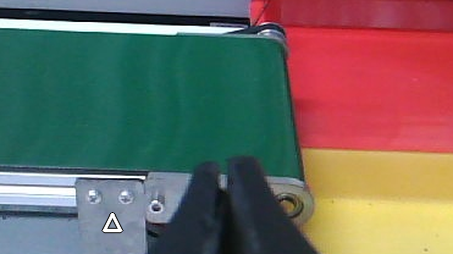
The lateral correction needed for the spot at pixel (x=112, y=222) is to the left.
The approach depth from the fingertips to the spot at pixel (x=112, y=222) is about 6 inches.
